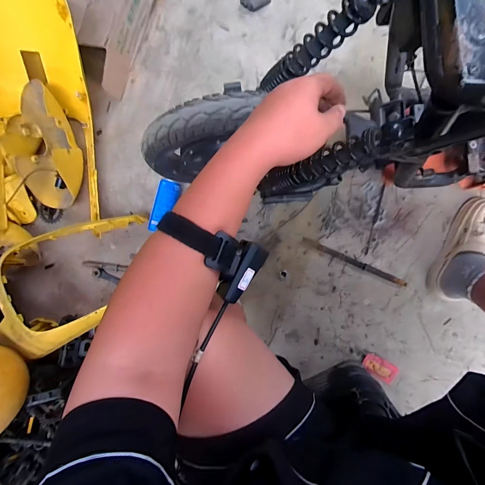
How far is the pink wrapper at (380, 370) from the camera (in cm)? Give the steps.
Edge pixels: (363, 357), (395, 378)
True size ~ 10.3 cm
Size in the image = sqrt((395 - 363)**2 + (378 - 357)**2) = 38 px
Focal length ~ 290 px
Distance = focal length * true size / size in the image = 290 * 10.3 / 38 = 78.6 cm
